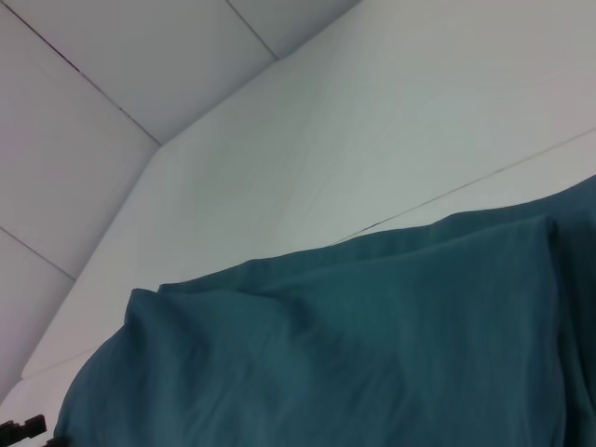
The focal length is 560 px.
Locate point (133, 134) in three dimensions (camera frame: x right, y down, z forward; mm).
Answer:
(-373, -201, 1248)

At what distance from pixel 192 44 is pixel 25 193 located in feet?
1.356

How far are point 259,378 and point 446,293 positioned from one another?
0.172 meters

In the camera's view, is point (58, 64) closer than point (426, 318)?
No

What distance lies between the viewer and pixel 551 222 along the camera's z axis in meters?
0.323

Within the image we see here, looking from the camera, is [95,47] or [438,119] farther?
[95,47]

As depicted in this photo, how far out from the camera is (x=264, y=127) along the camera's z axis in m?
0.864

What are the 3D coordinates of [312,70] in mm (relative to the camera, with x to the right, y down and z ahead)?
(14, -243, 884)

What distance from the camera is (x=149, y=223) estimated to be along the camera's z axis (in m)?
0.952

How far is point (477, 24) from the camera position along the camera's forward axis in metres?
0.595

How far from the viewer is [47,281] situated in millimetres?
1028

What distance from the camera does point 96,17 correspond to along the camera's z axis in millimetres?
1077

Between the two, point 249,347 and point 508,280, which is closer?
point 508,280

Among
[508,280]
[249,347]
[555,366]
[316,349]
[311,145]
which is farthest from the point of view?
[311,145]

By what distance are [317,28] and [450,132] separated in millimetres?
576

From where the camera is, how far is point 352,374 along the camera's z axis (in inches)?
14.77

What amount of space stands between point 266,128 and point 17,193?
502 mm

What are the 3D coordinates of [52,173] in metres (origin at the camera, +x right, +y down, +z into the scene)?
(-0.481, -0.101, 1.093)

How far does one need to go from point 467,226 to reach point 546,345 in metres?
0.131

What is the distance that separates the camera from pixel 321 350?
0.417 meters

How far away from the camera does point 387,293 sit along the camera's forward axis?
406 millimetres

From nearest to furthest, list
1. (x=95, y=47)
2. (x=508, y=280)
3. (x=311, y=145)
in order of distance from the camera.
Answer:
(x=508, y=280), (x=311, y=145), (x=95, y=47)

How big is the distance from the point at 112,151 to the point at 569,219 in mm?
1046
